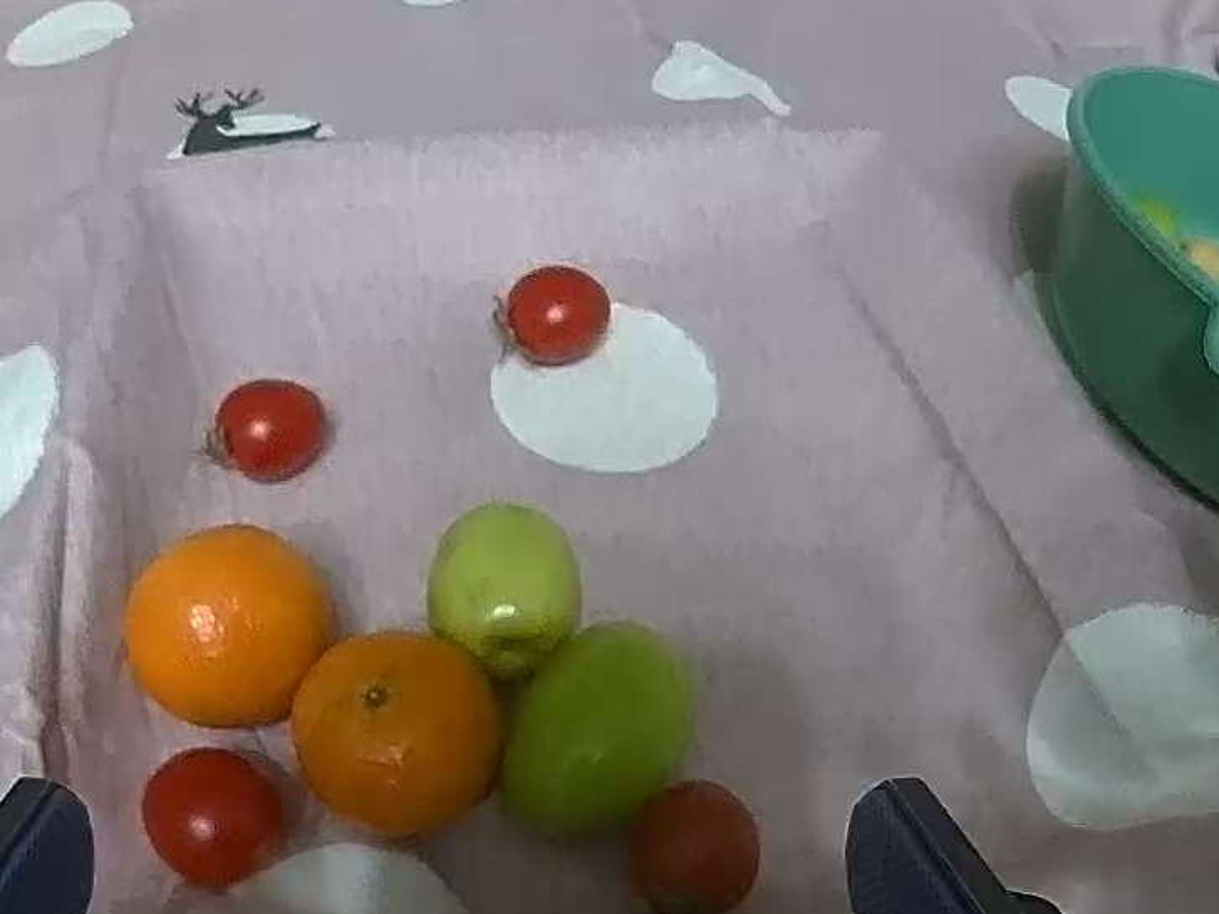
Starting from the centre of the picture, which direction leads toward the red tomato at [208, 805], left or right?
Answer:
Left
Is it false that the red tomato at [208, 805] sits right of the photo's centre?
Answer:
Yes
